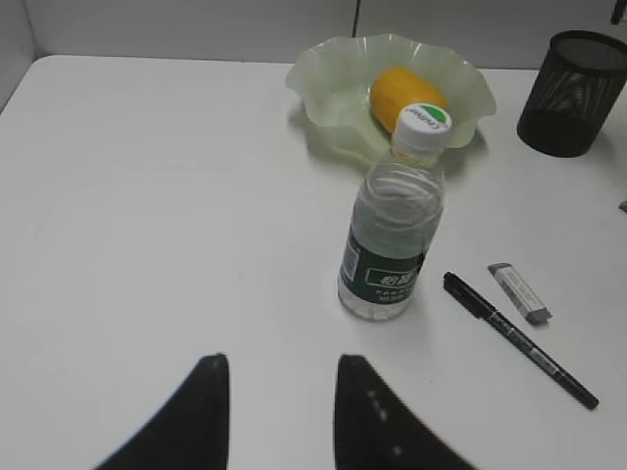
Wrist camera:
For the pen at (464, 293) versus the bottle at (399, 200) in the camera frame, the vertical direction is down.
Horizontal centring requires the pen at (464, 293) to move toward the left.
